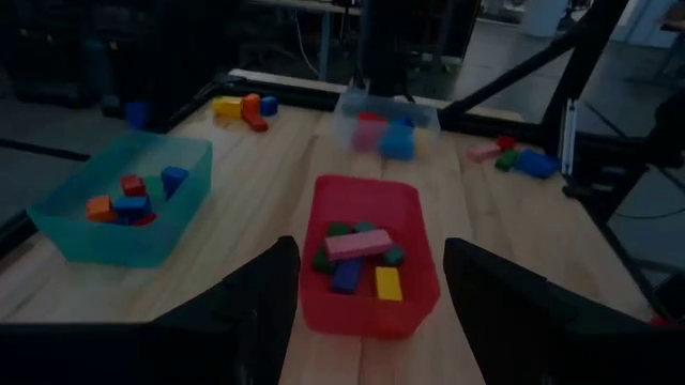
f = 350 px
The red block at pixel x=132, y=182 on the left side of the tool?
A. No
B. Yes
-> B.
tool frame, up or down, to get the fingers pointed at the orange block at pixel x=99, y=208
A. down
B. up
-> A.
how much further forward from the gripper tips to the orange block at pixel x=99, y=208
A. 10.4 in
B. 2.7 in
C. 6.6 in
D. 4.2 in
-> A.
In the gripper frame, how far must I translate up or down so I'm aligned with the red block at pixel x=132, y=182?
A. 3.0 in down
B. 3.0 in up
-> A.
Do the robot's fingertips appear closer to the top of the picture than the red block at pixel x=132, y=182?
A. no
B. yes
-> A.
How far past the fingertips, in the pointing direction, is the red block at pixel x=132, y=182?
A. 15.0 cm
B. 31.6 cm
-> B.
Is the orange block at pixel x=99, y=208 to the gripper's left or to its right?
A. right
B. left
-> B.
